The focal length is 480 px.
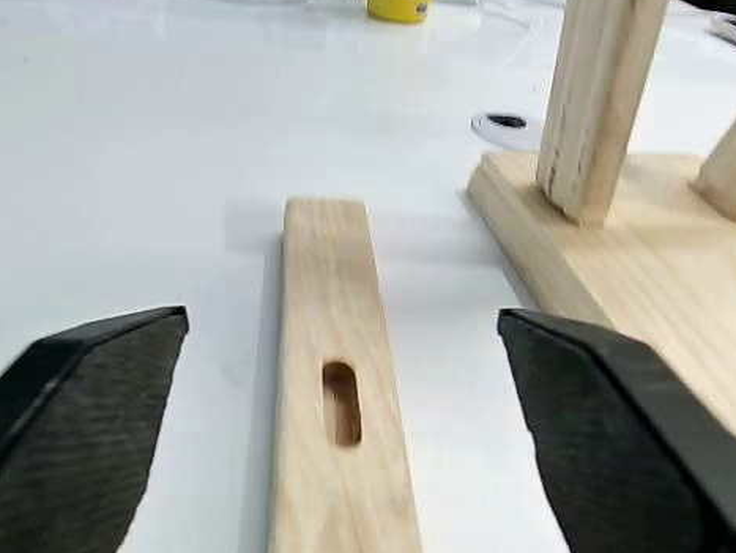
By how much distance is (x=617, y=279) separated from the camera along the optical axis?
7.68 inches

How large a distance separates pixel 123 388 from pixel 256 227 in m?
0.143

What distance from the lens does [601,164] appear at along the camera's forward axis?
201 mm

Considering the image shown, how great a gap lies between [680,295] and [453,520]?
132 millimetres

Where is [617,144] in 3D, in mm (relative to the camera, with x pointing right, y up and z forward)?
(97, 52, 197)

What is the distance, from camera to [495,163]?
0.248 meters

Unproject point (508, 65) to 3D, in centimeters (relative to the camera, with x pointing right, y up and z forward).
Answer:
(11.9, 18.1, 42.4)

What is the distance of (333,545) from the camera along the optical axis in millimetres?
107

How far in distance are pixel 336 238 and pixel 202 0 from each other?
0.377m

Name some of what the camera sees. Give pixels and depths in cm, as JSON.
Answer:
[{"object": "loose leg", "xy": [327, 287], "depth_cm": 16.8}]

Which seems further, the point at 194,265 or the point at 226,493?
the point at 194,265

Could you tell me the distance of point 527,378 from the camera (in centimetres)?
9.1

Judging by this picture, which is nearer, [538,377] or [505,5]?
[538,377]

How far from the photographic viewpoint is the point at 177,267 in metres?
0.181

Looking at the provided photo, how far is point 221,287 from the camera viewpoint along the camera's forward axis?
176mm

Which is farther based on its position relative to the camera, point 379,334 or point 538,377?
point 379,334

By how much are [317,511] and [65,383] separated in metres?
0.073

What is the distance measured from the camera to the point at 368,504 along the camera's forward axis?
115 mm
